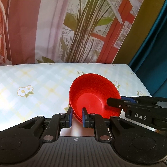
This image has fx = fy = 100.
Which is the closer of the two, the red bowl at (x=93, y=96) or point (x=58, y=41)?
It looks like the red bowl at (x=93, y=96) is nearer.
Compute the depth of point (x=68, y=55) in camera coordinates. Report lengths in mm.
It's 410 mm away.
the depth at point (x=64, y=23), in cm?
I'd say 29.0 cm.
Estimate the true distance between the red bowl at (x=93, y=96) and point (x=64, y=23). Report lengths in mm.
Just about 268 mm.
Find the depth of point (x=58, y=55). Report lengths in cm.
That's 39.2 cm.
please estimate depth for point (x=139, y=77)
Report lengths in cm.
Its depth is about 52.0 cm.
